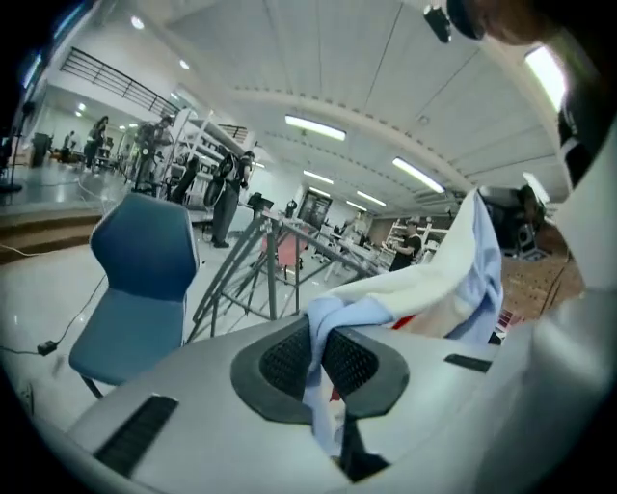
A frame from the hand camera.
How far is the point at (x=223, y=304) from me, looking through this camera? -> around 3.6 ft
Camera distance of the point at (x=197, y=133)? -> around 5.1 ft
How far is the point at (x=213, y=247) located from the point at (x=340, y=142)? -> around 11.4 ft
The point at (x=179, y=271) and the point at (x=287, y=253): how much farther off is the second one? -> around 4.5 ft
